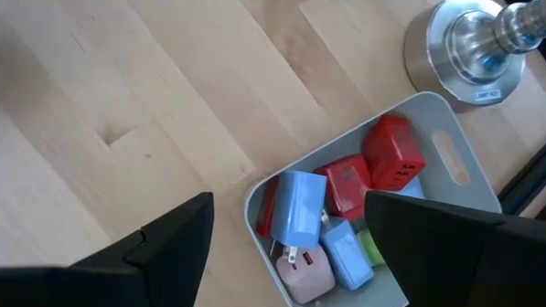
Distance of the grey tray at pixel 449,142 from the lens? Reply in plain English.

Along the camera's viewing axis, the grey tray at pixel 449,142 is 0.27m out.

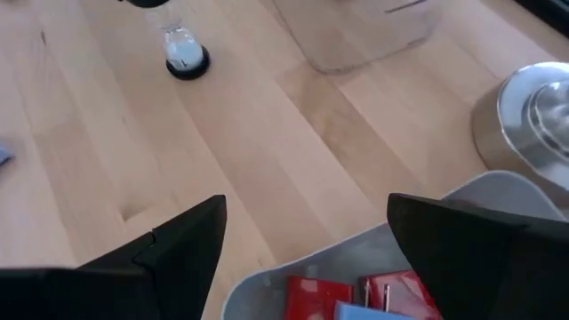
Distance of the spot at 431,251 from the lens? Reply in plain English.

Along the camera's viewing axis, the spot at 431,251 is 0.08m out.

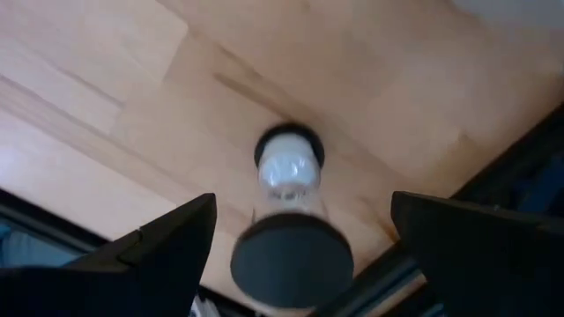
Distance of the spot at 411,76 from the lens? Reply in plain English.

Along the camera's viewing axis, the spot at 411,76 is 0.17m out.

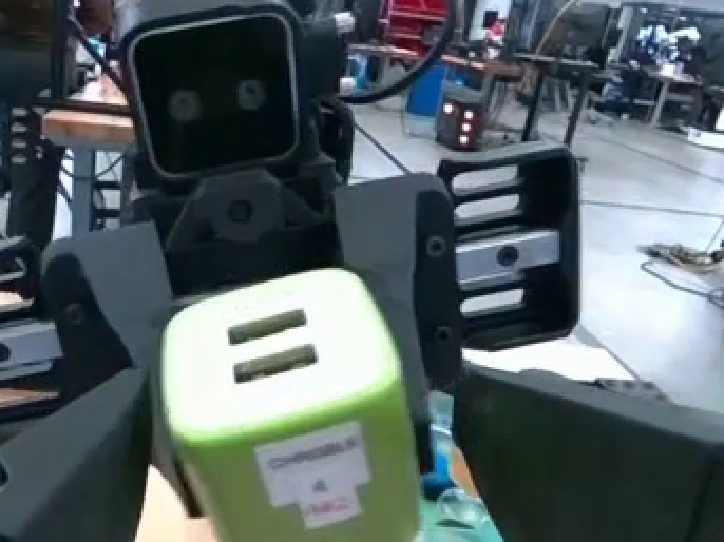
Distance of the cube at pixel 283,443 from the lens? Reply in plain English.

Along the camera's viewing axis, the cube at pixel 283,443 is 0.09m out.

